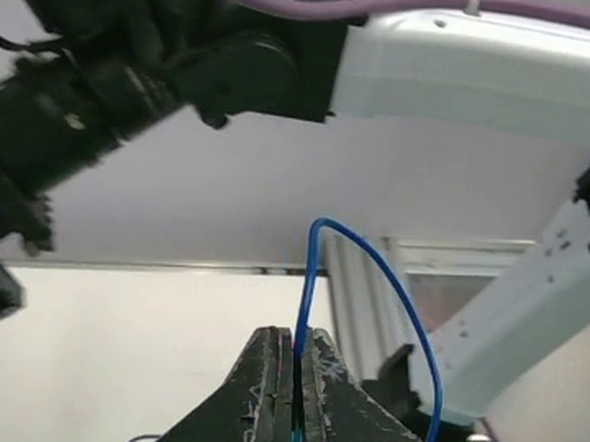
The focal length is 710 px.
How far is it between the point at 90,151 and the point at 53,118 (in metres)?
0.02

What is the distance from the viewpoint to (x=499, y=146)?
2.572 ft

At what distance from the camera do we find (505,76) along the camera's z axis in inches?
12.68

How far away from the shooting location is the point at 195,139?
0.74 meters

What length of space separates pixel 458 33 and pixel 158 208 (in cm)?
53.5

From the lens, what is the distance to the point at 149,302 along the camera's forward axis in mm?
756

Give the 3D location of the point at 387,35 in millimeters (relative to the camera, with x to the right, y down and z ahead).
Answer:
(40, -80, 310)

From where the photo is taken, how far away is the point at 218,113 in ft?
1.10

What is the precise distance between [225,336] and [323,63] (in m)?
0.47

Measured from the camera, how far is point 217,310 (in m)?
0.76

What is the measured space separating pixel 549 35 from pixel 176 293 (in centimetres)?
53.7

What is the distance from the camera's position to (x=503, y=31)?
315mm

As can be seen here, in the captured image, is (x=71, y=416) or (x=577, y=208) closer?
(x=577, y=208)

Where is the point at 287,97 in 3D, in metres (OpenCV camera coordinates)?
(-0.003, -0.056, 0.327)

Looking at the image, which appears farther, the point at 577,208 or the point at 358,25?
the point at 577,208

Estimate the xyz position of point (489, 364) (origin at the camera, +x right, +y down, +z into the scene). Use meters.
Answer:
(0.132, 0.097, 0.476)

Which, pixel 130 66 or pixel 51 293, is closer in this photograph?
pixel 130 66

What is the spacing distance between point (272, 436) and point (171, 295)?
27.33 inches

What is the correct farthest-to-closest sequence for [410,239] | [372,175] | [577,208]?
[410,239]
[372,175]
[577,208]

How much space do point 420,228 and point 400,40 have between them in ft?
1.86

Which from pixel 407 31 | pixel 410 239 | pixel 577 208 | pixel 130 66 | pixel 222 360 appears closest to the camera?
pixel 407 31

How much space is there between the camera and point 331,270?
2.708 feet

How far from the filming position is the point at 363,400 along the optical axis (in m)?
0.10
